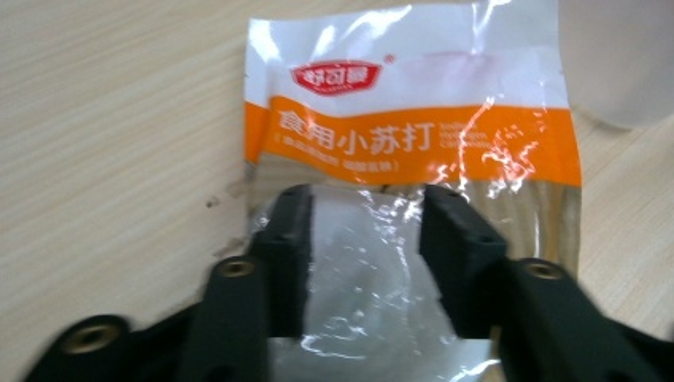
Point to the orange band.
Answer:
(414, 120)

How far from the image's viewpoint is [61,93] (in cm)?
18.6

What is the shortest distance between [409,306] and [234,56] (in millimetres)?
167

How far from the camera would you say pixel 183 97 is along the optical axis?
0.188 m

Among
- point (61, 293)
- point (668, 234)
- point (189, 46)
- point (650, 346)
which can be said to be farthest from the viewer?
point (189, 46)

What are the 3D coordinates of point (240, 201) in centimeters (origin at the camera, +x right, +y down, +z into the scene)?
(-4.5, 0.5, 16.2)

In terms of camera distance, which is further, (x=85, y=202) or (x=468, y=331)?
(x=85, y=202)

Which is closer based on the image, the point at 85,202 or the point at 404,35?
the point at 85,202

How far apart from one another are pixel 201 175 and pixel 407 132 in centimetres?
10.1

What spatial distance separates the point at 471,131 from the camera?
164 mm

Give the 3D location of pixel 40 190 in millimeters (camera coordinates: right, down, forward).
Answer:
(-139, -1, 161)

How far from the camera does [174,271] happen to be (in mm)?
146

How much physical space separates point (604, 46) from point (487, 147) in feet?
0.229

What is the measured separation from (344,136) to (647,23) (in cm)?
13.2

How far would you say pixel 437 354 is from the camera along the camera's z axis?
117mm

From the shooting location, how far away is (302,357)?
114 mm

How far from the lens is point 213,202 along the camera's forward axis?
0.161 m

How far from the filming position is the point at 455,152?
6.36 inches
